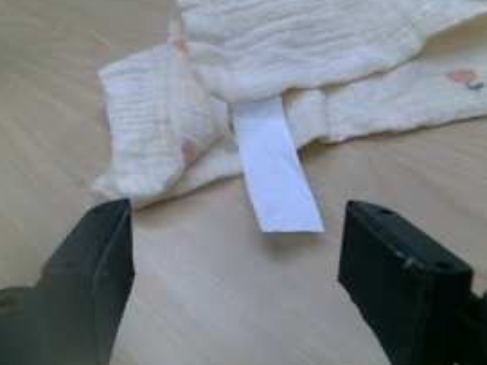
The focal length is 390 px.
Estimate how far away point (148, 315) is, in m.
0.169
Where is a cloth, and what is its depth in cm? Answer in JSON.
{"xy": [381, 58], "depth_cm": 23.9}
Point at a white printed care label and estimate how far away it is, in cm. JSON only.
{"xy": [283, 202], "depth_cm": 18.2}
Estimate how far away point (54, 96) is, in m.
0.299
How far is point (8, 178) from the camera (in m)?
0.247
